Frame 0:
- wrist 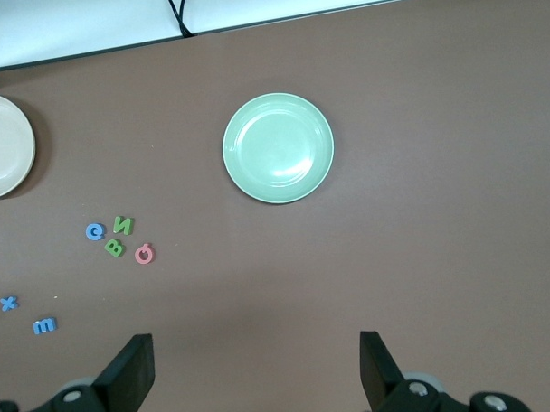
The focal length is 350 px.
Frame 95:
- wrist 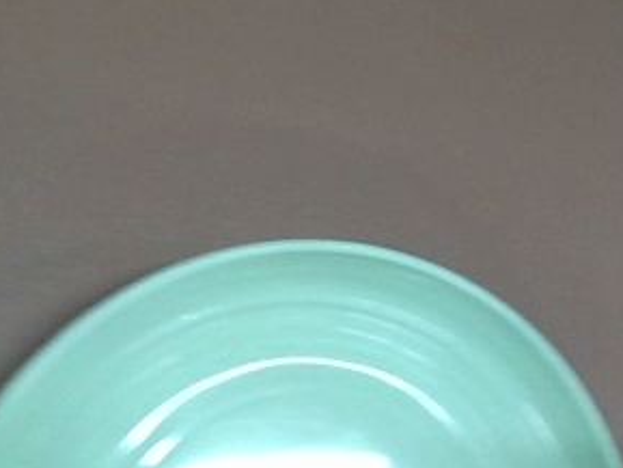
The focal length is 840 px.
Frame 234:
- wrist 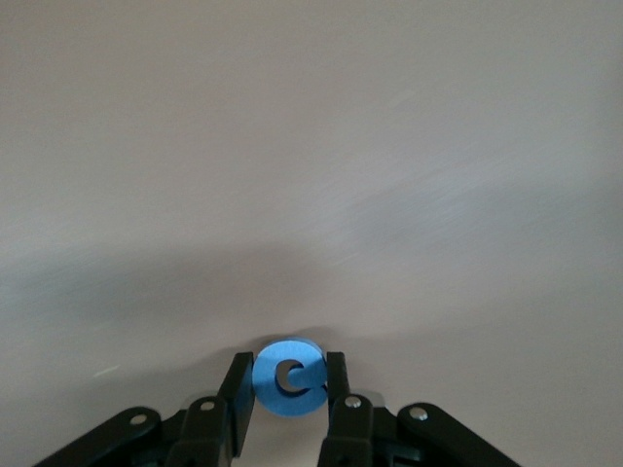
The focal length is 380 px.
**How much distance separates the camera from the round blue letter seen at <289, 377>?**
16.3 centimeters.

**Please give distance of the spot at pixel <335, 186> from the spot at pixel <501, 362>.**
11.5 centimeters.

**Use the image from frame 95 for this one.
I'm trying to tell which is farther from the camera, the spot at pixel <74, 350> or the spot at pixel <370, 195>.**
The spot at pixel <370, 195>.

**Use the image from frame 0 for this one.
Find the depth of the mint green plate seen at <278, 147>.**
64.1 centimeters.

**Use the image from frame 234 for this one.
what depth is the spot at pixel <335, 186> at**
17.7 centimeters.

